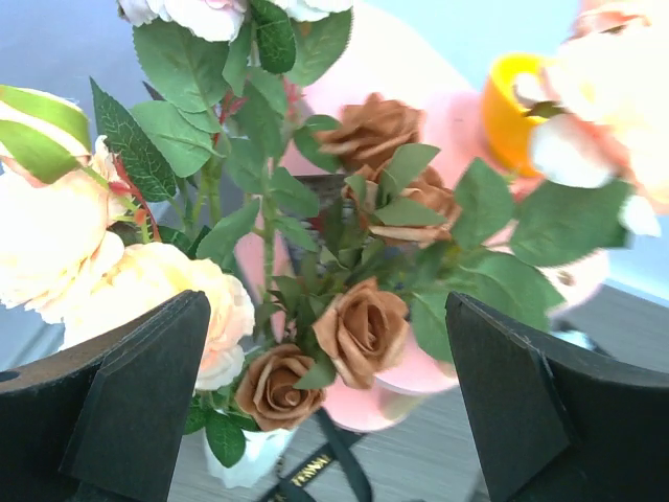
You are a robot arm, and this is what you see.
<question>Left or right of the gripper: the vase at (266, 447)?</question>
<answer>left</answer>
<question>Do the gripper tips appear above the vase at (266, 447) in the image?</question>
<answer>yes</answer>
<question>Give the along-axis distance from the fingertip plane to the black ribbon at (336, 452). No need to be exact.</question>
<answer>0.05 m</answer>
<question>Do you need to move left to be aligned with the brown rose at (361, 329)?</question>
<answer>no</answer>
